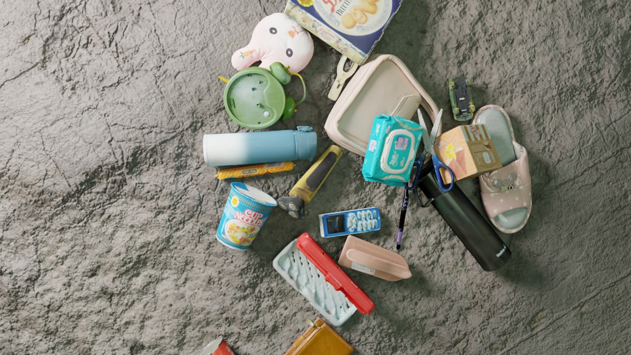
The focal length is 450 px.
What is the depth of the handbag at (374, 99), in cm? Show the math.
Edge pixels: (331, 140), (414, 76)
Physical size across the line of sight ~ 21.0 cm
Size in pixels = sqrt((414 - 331)**2 + (140 - 76)**2) = 105 px
Distance = focal length * physical size / size in pixels = 450 * 21.0 / 105 = 90.0 cm
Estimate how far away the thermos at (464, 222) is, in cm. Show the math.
Edge pixels: (423, 168), (502, 266)
Physical size across the line of sight ~ 25.7 cm
Size in pixels = sqrt((502 - 423)**2 + (266 - 168)**2) = 126 px
Distance = focal length * physical size / size in pixels = 450 * 25.7 / 126 = 91.8 cm
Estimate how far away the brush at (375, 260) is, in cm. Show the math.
Edge pixels: (342, 248), (412, 275)
Physical size across the line of sight ~ 15.1 cm
Size in pixels = sqrt((412 - 342)**2 + (275 - 248)**2) = 75 px
Distance = focal length * physical size / size in pixels = 450 * 15.1 / 75 = 90.6 cm
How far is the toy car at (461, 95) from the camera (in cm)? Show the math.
Edge pixels: (457, 76), (466, 120)
Physical size across the line of sight ~ 9.3 cm
Size in pixels = sqrt((466 - 457)**2 + (120 - 76)**2) = 45 px
Distance = focal length * physical size / size in pixels = 450 * 9.3 / 45 = 93.0 cm
